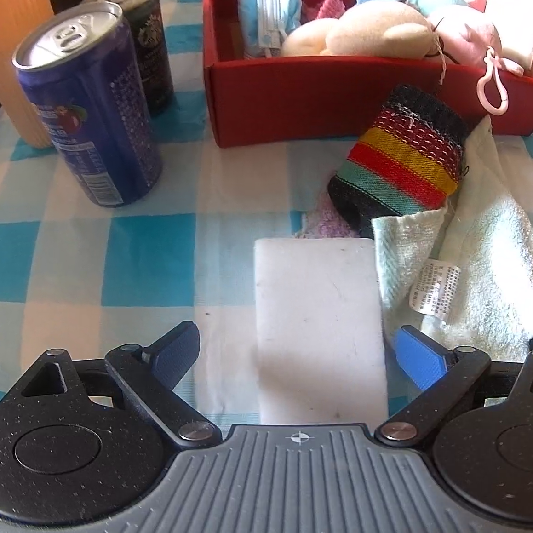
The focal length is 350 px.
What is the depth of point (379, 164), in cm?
16.8
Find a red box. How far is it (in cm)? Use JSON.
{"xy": [260, 100], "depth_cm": 18.1}
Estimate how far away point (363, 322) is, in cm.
14.1
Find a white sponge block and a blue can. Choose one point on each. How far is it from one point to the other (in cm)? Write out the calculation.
White sponge block: at (319, 310), depth ≈ 14.1 cm
Blue can: at (76, 65), depth ≈ 9.6 cm
Difference in the image plane ≈ 13.2 cm
Depth difference = 14.1 − 9.6 = 4.5 cm
Total distance = √(difference in the image plane² + depth difference²) = √(13.2² + 4.5²) = 13.9 cm
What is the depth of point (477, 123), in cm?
22.9
